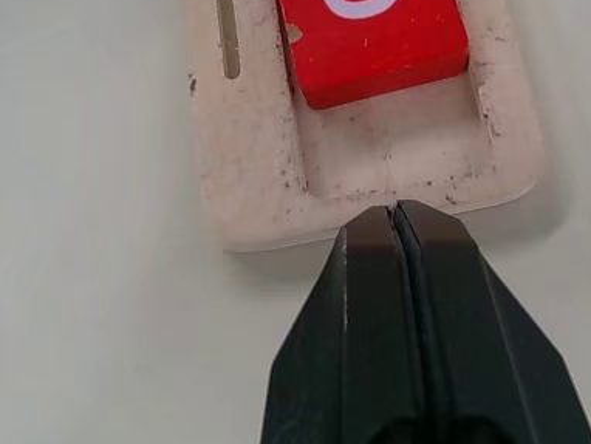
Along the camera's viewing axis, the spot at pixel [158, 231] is 5.0 in out.
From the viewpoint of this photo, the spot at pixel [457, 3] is 4.4 in away.
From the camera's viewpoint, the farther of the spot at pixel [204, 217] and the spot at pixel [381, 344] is the spot at pixel [204, 217].
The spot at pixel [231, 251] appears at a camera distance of 4.7 in.
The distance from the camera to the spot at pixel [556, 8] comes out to 4.8 in.
